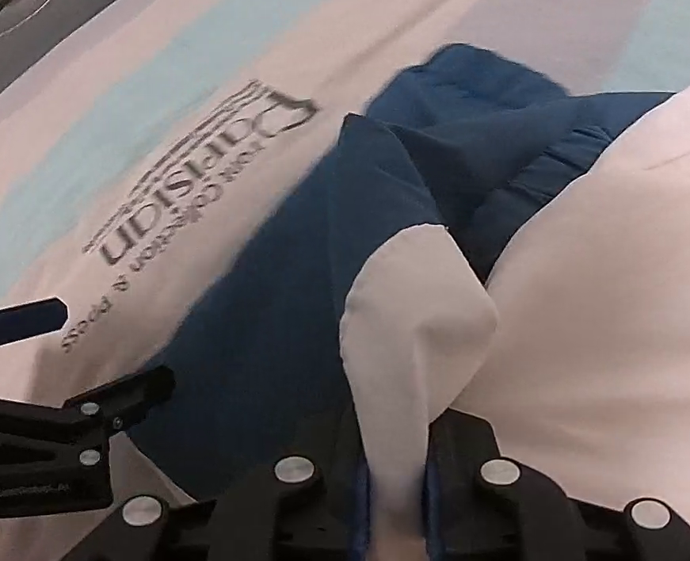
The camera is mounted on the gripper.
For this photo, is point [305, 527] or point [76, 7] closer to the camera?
Point [305, 527].

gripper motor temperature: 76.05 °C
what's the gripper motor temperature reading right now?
76.05 °c

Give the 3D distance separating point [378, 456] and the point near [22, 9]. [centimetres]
85.8 cm.

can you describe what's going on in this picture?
a black gripper is pinching a pale piece of fabric, with dark blue fabric bunched up around it. another black gripper-like part pokes in from the left. it's all happening over a pale striped cloth with some printed writing on it.

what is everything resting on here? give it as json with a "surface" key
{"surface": "striped cloth in pale pastel colours"}

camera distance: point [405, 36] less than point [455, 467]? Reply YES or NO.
NO.

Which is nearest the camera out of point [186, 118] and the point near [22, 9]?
Point [186, 118].

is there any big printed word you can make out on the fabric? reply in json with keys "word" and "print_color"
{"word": "parisian", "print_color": "dark grey"}

